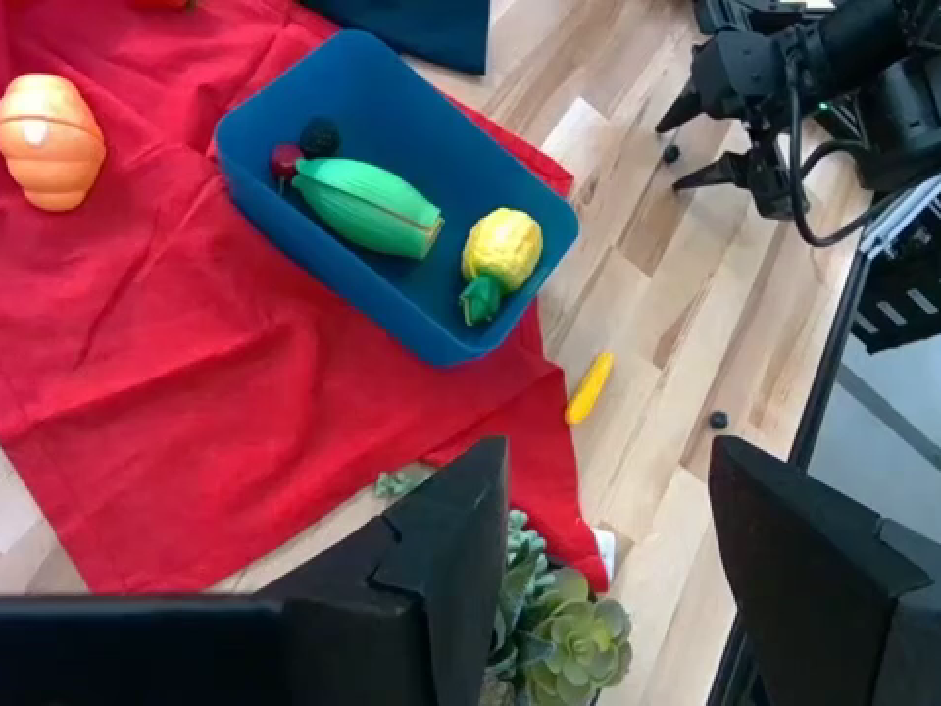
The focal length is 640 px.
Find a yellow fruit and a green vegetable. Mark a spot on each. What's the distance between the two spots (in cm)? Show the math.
Yellow fruit: pixel (500, 250), depth ≈ 40.5 cm
Green vegetable: pixel (375, 204), depth ≈ 37.8 cm
Offset across the image ≈ 7.6 cm
Depth offset = 40.5 - 37.8 = 2.7 cm
Distance = √(offset across the image² + depth offset²) = √(7.6² + 2.7²) = 8.1 cm
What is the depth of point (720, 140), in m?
0.608
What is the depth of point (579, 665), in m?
0.327
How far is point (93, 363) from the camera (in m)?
0.331
